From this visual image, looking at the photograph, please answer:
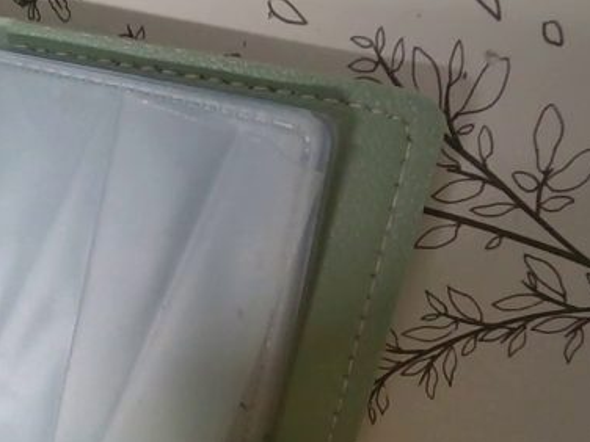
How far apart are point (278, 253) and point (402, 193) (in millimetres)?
18

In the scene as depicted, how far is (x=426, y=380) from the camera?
8.7 cm

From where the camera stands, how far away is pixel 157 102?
0.08 meters

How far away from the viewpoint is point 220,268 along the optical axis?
8.1 centimetres

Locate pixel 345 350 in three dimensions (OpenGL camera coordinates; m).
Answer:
(0.007, -0.018, -0.084)

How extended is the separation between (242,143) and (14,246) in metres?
0.04

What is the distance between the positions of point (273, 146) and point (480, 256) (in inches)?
1.22

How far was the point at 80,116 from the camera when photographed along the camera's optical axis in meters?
0.08

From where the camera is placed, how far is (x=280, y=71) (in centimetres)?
8.2

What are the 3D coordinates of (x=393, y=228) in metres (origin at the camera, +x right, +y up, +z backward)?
(0.013, -0.001, -0.082)

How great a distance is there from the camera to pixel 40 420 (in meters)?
0.09

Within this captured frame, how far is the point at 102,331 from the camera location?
0.09 metres

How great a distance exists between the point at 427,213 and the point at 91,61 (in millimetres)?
50

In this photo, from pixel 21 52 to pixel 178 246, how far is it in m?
0.04

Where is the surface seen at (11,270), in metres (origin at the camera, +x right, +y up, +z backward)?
(-0.042, -0.007, -0.086)

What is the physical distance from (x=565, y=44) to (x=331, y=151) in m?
0.03

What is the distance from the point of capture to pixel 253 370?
3.26 inches

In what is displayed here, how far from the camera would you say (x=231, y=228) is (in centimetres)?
8.0
